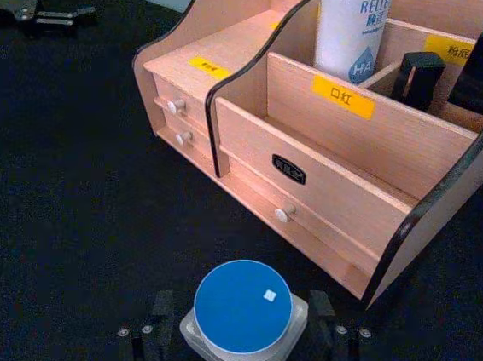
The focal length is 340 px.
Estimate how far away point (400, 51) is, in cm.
24.4
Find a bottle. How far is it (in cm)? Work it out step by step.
Location: (353, 15)
Endpoints: (317, 30), (380, 38)
Apparent size = sqrt((380 - 317)**2 + (38 - 30)**2) = 64 px
Physical size ~ 4.3 cm
Distance = focal length * physical size / apparent size = 340 * 4.3 / 64 = 22.8 cm
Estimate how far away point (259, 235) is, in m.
0.278
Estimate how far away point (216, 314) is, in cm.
17.5
